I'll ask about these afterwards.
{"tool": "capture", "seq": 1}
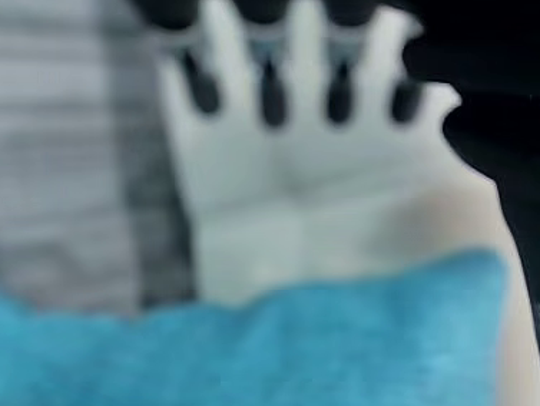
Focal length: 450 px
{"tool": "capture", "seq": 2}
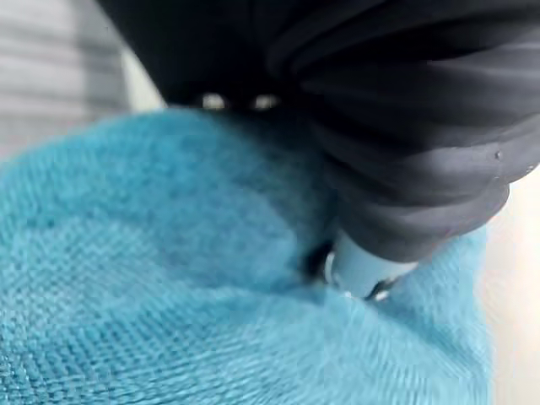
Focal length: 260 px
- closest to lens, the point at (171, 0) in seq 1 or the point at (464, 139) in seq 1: The point at (464, 139) in seq 1.
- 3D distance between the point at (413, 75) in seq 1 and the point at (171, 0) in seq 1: 5.7cm.
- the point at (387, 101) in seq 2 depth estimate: 7.1cm.
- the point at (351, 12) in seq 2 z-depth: 6.2cm.
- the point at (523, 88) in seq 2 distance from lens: 6.2cm.
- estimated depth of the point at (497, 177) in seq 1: 7.9cm.
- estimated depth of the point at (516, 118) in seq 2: 6.8cm.
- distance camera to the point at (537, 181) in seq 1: 7.0cm.
